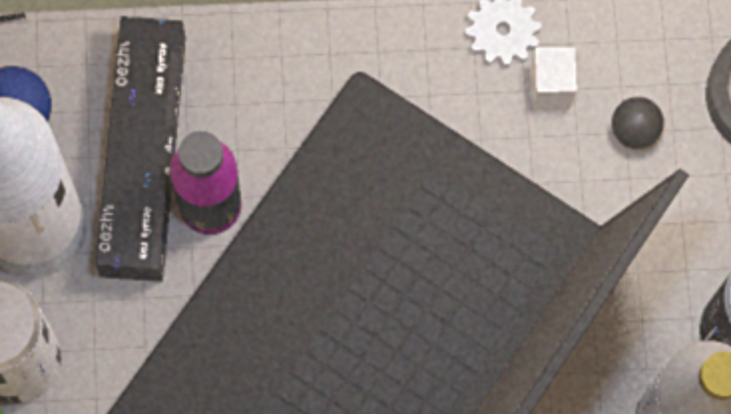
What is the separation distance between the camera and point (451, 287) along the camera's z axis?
155.3cm

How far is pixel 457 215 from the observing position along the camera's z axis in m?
1.57

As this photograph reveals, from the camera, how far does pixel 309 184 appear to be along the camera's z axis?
5.164 feet

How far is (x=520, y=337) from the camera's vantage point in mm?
1545

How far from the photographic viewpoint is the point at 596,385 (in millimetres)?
1548

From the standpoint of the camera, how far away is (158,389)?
1.53 metres
